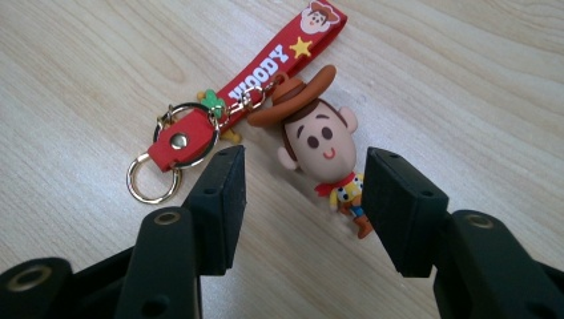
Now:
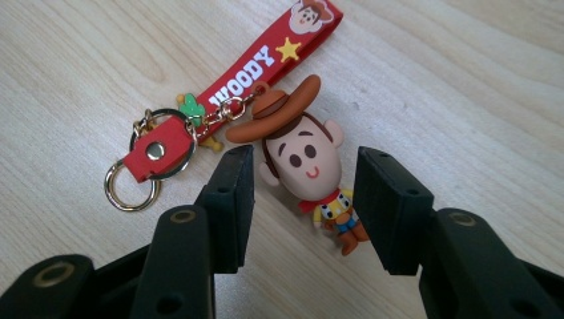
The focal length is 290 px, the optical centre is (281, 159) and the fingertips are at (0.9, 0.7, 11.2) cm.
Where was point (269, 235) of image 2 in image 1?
[290, 222]
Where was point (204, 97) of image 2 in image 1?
[223, 92]
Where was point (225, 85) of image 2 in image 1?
[243, 81]
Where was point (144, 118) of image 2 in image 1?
[167, 112]
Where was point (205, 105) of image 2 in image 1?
[225, 99]
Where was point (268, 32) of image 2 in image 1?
[281, 33]
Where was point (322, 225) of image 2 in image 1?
[338, 209]
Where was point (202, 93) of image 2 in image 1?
[222, 89]
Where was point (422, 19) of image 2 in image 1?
[416, 23]
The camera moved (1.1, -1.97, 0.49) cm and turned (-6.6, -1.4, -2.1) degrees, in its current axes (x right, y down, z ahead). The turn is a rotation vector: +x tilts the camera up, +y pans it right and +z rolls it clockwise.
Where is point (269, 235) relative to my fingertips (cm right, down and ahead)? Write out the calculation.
Same point in image 1: (290, 222)
Lens distortion: small
Without the rotation = (290, 222) rotated by (6.6, 1.4, 2.1) degrees = (295, 188)
Parallax in y = 188 - 235 = -47 px
Pixels from centre = 188 - 159 = 29 px
Depth = (focal length * move down - pixels from centre * move ahead) / parallax = (290 * (-1.97) - 29 * 0.49) / (-47) = (-571.3 - 14.21) / (-47) = -585.51 / (-47) = 12.5 cm
Right of the camera = (x - centre x) * depth / focal length = (269 - 281) * 12.5 / 290 = -0.5 cm
Down from the camera = (y - centre y) * depth / focal length = (235 - 159) * 12.5 / 290 = 3.3 cm
Offset = (right, down, depth) - fingertips = (-0.5, 3.3, 12.5) - (0.9, 0.7, 11.2) = (-1.4, 2.6, 1.3) cm
Would closing now pinch that exact spot? no
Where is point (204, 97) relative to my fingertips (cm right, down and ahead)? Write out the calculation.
Same point in image 1: (223, 92)
Lens distortion: small
Without the rotation = (223, 92) rotated by (6.6, 1.4, 2.1) degrees = (232, 54)
Parallax in y = 54 - 97 = -43 px
Pixels from centre = 54 - 159 = -105 px
Depth = (focal length * move down - pixels from centre * move ahead) / parallax = (290 * (-1.97) - (-105) * 0.49) / (-43) = (-571.3 - (-51.45)) / (-43) = -519.85 / (-43) = 12.1 cm
Right of the camera = (x - centre x) * depth / focal length = (204 - 281) * 12.1 / 290 = -3.2 cm
Down from the camera = (y - centre y) * depth / focal length = (97 - 159) * 12.1 / 290 = -2.6 cm
Offset = (right, down, depth) - fingertips = (-3.2, -2.6, 12.1) - (0.9, 0.7, 11.2) = (-4.1, -3.3, 0.9) cm
Would closing now pinch that exact spot? no
